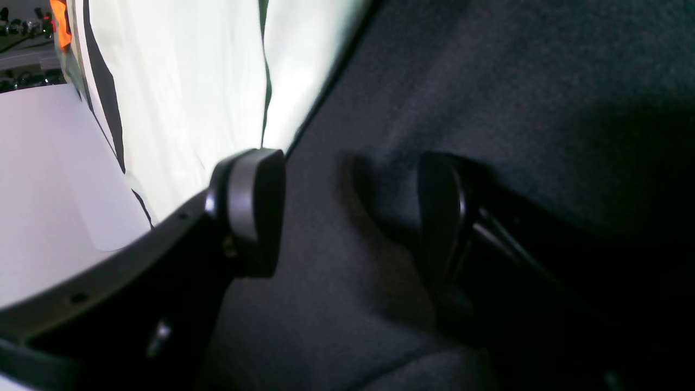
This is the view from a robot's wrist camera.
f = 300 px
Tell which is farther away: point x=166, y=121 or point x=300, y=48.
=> Point x=166, y=121
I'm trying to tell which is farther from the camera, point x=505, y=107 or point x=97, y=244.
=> Point x=97, y=244
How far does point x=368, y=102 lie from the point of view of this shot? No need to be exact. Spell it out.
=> Twelve centimetres
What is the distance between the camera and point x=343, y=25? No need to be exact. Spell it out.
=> Eleven centimetres
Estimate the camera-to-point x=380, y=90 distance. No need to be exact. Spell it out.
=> Eleven centimetres
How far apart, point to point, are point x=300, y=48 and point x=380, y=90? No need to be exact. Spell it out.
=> Five centimetres
